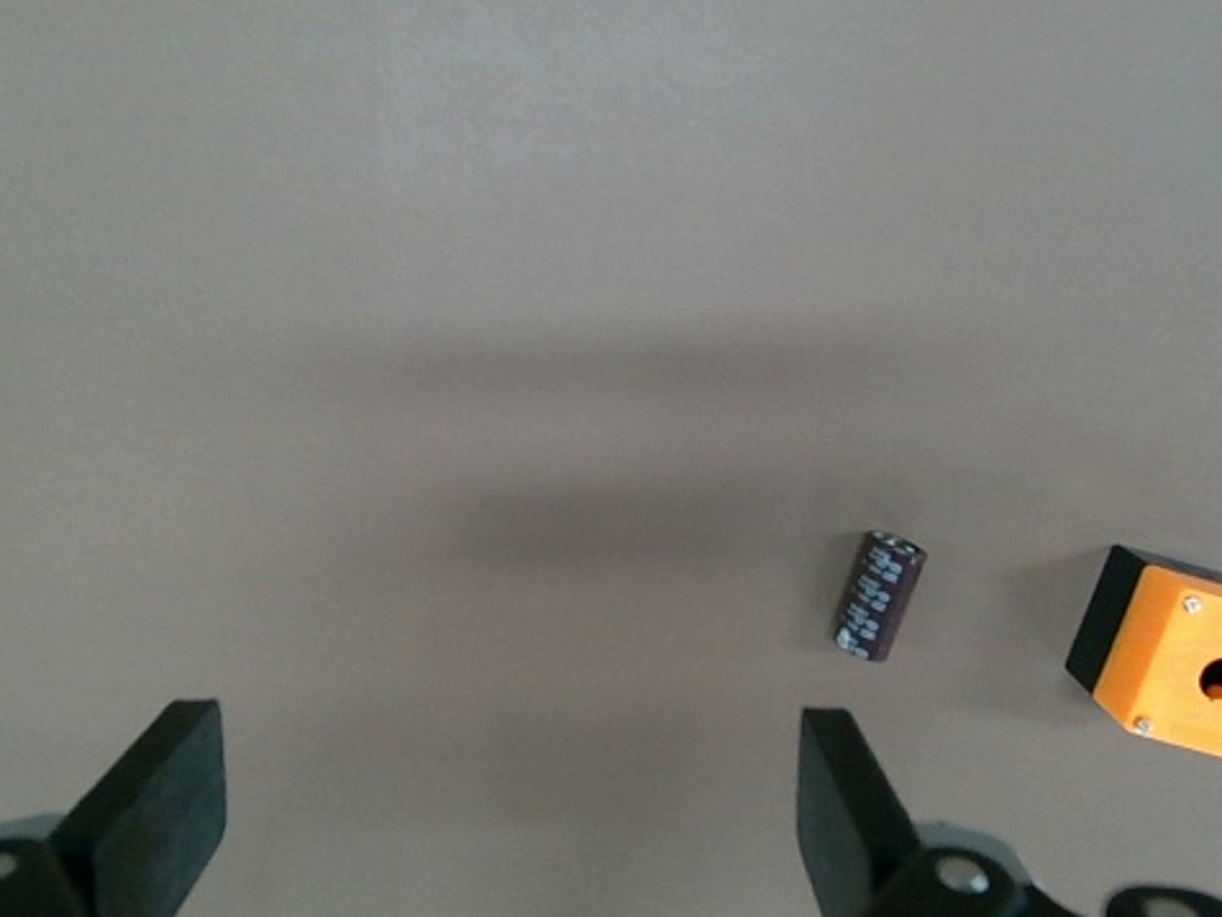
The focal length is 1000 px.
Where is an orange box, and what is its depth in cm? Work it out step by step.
Location: (1202, 654)
Edges: (1156, 742), (1219, 580)
Size in the image = √((1219 − 1156)² + (742 − 580)²) = 174 px
Actual size ≈ 8.5 cm
Distance = focal length × actual size / size in the image = 1000 × 8.5 / 174 = 48.9 cm
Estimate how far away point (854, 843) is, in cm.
11.7
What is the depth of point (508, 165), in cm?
48.8
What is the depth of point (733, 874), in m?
0.558
